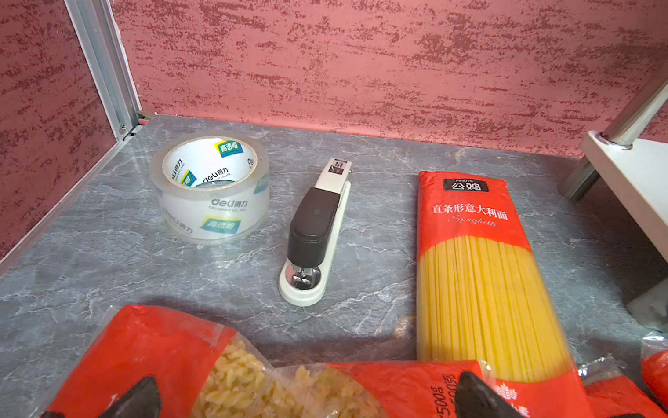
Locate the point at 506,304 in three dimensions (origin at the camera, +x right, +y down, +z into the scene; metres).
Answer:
(0.116, 0.061, 0.211)

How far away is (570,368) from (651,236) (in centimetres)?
14.2

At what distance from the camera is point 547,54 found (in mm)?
397

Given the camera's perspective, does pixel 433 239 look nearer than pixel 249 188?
No

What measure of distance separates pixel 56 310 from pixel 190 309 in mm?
92

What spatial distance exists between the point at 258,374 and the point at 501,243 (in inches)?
8.30

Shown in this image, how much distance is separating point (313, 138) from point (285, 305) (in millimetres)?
242

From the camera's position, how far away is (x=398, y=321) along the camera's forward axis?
0.226 metres

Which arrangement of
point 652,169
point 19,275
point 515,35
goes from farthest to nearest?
point 515,35 → point 652,169 → point 19,275

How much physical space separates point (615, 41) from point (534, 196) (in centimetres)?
19.8

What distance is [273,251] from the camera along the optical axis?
0.835 feet

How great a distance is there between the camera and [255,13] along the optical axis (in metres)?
0.361

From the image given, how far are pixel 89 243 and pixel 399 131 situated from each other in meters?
0.403

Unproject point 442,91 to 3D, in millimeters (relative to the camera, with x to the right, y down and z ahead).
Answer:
(144, -147, 423)

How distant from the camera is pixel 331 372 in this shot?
14.9 cm

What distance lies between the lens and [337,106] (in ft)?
1.426

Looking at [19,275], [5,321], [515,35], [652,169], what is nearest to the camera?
[5,321]

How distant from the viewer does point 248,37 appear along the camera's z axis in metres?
0.377

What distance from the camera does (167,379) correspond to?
0.424 ft

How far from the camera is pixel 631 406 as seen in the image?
181 mm

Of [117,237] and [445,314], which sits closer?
[445,314]

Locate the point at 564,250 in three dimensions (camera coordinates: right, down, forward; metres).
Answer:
(0.220, 0.038, 0.306)

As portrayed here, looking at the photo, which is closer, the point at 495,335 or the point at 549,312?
the point at 495,335
